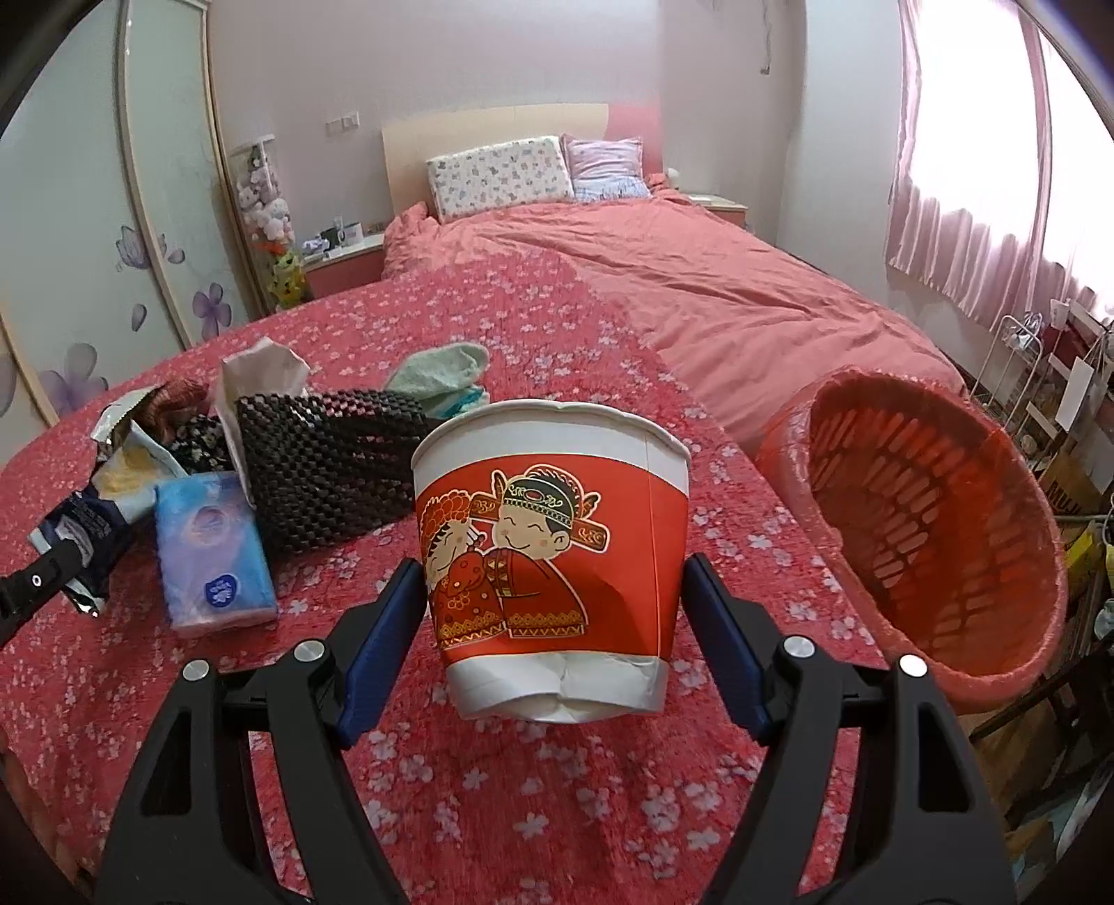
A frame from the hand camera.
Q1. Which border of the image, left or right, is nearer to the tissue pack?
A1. left

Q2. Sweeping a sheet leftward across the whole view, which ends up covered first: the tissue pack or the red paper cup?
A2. the red paper cup

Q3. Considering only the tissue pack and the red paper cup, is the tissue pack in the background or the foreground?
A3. the background

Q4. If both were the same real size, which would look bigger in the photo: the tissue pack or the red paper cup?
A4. the red paper cup

